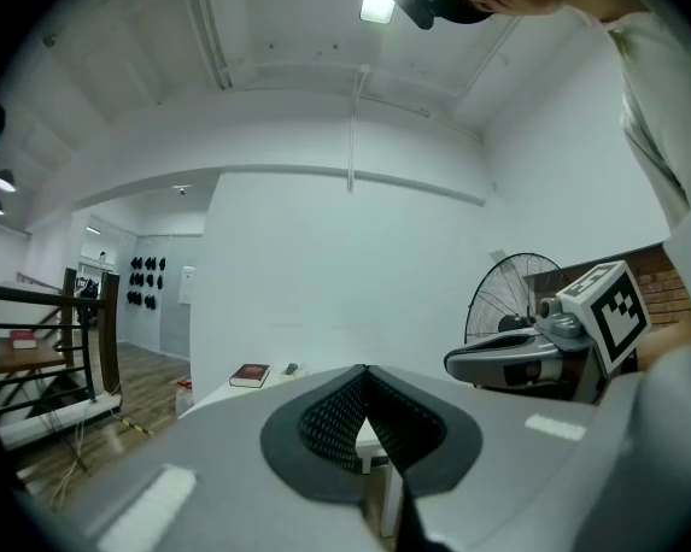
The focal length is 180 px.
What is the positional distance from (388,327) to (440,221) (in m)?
0.922

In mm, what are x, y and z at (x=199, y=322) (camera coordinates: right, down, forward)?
(-951, 291, 1003)

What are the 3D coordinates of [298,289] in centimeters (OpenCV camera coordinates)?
(-28.8, 8.4, 110.0)

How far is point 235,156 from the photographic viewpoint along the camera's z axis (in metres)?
1.168

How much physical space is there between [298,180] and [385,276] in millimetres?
931

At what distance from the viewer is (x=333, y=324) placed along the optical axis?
1.077 metres

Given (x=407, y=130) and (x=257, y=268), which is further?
(x=407, y=130)

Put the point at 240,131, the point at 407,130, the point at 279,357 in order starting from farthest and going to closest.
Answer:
1. the point at 407,130
2. the point at 240,131
3. the point at 279,357

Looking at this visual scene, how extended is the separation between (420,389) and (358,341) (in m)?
1.057

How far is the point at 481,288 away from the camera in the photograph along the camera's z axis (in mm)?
799

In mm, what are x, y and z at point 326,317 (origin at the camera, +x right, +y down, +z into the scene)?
(-118, 251, 1081)

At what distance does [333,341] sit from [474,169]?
200.2 centimetres

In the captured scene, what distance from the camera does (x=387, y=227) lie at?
123.4cm

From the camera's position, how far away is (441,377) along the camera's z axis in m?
1.056

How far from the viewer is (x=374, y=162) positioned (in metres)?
1.266

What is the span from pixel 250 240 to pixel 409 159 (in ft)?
4.489

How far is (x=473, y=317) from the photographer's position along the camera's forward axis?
0.790 metres

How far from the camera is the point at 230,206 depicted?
1156mm

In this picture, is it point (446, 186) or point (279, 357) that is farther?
point (446, 186)

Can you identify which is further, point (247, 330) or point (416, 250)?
point (416, 250)

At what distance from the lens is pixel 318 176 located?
4.118 ft

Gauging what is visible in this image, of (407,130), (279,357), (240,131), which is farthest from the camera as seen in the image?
(407,130)

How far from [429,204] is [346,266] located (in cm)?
85.8
